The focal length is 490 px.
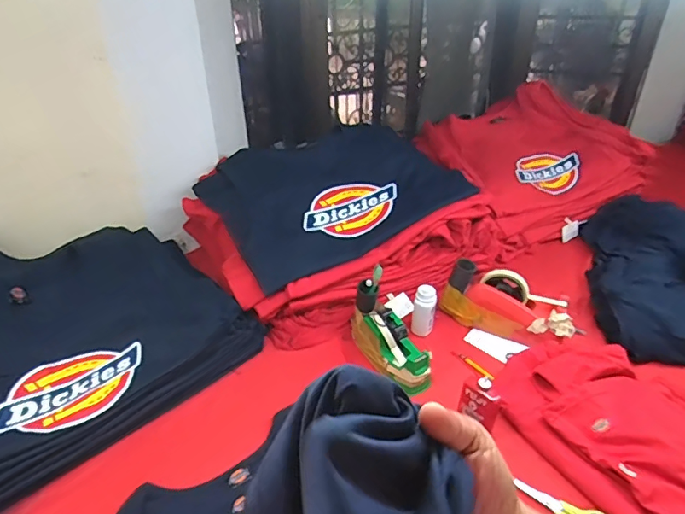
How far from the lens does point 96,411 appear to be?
2.376 feet

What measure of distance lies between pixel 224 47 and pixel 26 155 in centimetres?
45.7

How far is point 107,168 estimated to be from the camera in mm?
1020

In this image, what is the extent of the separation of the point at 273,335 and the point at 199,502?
34.9 cm

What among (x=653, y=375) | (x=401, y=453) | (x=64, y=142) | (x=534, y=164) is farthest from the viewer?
(x=534, y=164)

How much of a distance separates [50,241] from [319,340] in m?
0.607

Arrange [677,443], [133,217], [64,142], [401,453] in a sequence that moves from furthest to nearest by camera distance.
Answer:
1. [133,217]
2. [64,142]
3. [677,443]
4. [401,453]

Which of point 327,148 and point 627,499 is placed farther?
point 327,148

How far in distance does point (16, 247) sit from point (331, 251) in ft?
2.114

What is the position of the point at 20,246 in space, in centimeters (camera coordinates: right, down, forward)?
(-66.1, -2.2, 98.6)

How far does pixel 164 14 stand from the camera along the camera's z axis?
0.918 m

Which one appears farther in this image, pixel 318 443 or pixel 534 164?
pixel 534 164

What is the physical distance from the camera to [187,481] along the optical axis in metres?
0.671

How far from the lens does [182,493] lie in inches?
25.81

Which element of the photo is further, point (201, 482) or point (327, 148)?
point (327, 148)

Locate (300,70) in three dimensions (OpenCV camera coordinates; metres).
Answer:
(-0.133, -0.588, 1.546)

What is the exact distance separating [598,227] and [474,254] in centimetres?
31.0

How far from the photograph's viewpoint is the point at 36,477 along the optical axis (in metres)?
0.667

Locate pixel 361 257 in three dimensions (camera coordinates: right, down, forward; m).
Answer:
(0.036, 0.001, 0.954)

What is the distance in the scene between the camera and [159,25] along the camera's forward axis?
36.60 inches

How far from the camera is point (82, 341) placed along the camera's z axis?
31.74 inches

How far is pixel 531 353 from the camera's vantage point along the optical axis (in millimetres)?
860

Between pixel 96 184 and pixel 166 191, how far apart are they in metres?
0.141
